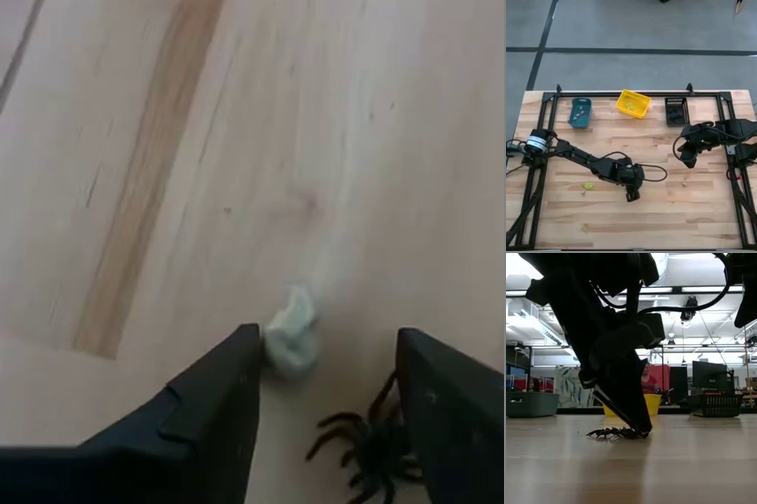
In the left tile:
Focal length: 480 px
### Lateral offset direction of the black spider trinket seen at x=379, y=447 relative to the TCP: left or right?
right

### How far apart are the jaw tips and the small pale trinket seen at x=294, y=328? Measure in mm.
10mm

